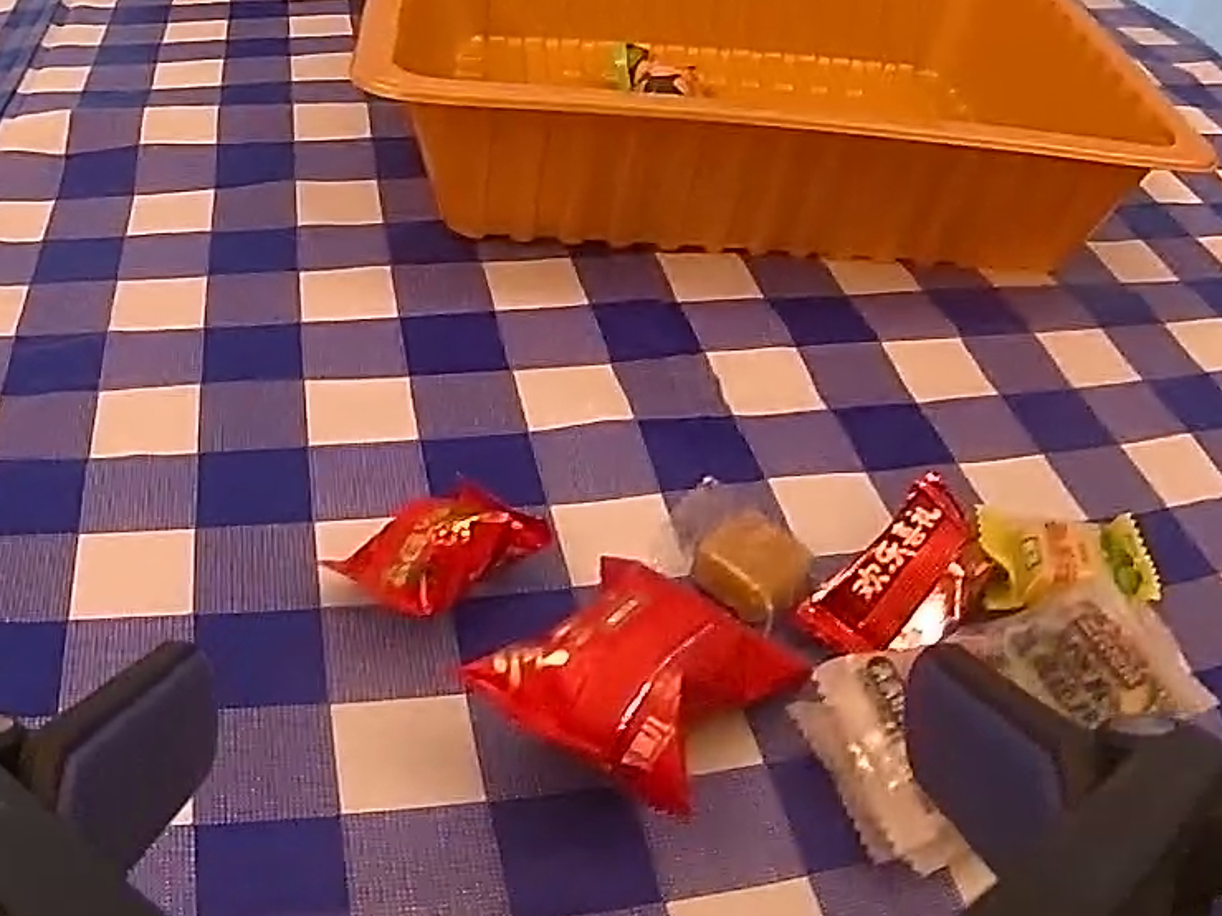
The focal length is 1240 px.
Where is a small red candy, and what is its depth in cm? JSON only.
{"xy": [440, 548], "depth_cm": 25.1}
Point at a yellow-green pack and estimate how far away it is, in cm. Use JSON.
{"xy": [1060, 559], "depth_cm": 27.1}
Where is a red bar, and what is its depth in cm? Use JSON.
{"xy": [887, 589], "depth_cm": 25.7}
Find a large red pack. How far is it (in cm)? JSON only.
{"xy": [639, 680], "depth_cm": 21.3}
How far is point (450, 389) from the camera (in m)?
0.326
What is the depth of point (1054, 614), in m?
0.243
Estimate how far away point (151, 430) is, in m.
0.302
